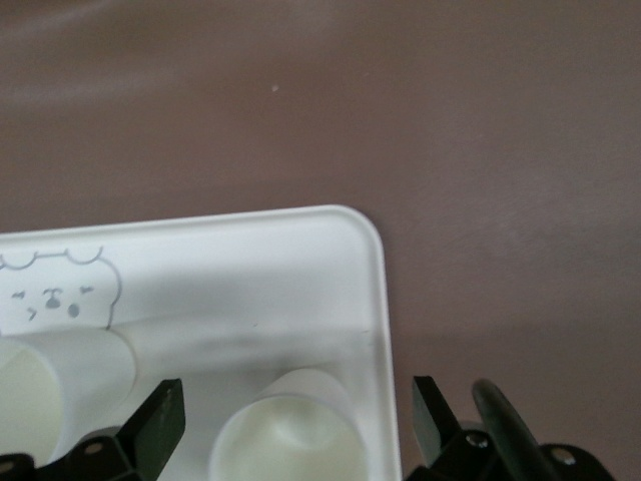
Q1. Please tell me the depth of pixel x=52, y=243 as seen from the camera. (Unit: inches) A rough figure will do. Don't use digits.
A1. Eleven inches.

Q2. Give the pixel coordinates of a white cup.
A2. x=56, y=386

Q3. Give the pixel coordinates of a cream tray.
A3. x=250, y=260

